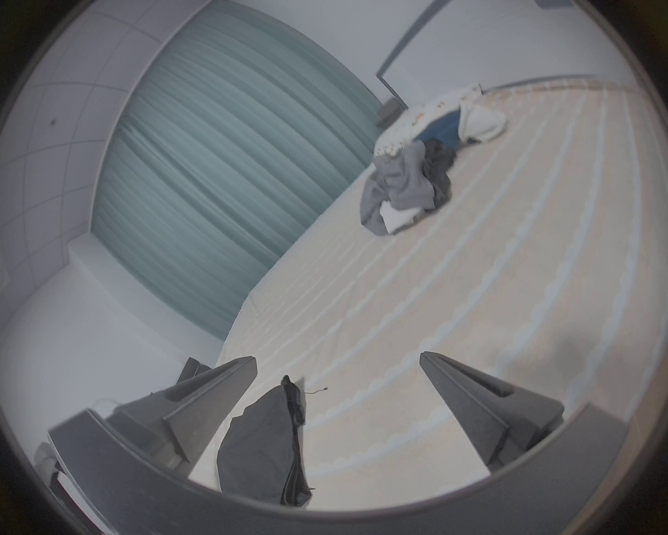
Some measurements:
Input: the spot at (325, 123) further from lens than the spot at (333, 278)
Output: yes
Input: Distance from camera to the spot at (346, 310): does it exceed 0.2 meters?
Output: yes
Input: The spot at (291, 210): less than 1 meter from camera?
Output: no
